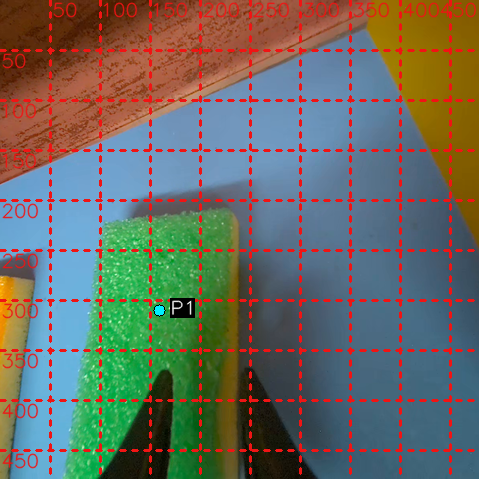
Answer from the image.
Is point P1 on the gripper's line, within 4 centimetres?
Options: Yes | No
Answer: Yes
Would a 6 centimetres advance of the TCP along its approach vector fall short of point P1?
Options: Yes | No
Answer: No
